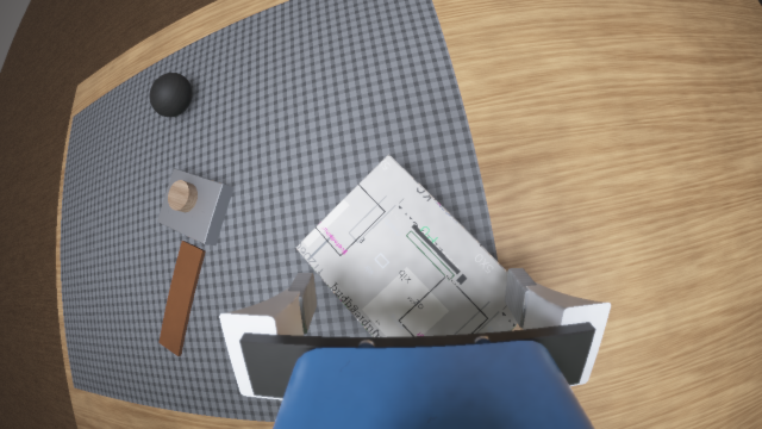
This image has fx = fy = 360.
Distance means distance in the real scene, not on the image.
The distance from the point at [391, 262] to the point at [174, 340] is 21.1 cm.
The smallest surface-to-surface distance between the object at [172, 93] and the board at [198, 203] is 5.3 cm.
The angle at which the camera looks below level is 74 degrees.
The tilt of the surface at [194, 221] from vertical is 90 degrees.
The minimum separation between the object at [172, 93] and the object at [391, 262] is 18.7 cm.
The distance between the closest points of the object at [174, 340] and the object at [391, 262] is 10.3 cm.
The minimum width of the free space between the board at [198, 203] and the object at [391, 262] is 8.9 cm.
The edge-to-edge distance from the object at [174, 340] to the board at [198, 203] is 0.7 cm.
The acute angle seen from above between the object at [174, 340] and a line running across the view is 72 degrees.
